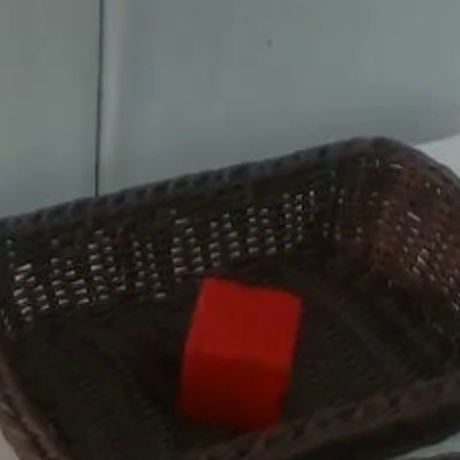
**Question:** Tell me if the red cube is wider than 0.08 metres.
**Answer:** no

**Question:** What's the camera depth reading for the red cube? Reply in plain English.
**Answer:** The distance between the lens and the red cube is 0.569 metres.

